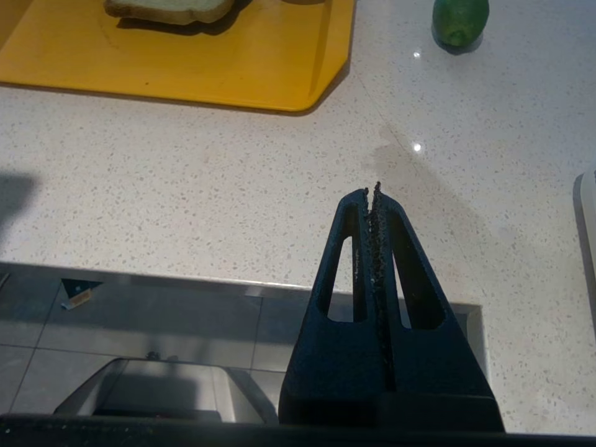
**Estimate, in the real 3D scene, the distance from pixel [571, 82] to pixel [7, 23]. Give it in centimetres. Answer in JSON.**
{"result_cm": 65.9}

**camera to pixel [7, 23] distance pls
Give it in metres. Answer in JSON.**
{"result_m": 0.486}

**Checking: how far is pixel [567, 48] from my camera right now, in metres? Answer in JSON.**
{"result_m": 0.457}

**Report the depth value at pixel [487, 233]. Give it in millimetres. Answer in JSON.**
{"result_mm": 362}

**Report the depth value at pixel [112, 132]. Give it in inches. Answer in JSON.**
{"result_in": 16.7}

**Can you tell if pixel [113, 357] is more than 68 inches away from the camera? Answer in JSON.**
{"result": false}

